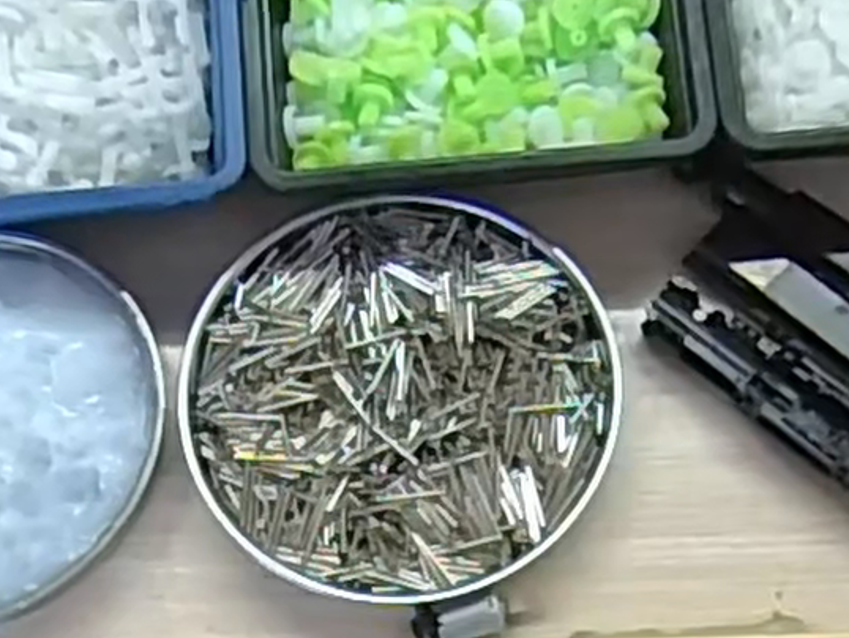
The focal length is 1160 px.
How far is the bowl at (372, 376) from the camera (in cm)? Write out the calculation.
Edges: (176, 398), (623, 398)
Physical size ≈ 14.5 cm
Size in pixels = 623 − 176 = 447 px
Depth = focal length × physical size ÷ size in pixels = 1160 × 14.5 ÷ 447 = 37.6 cm
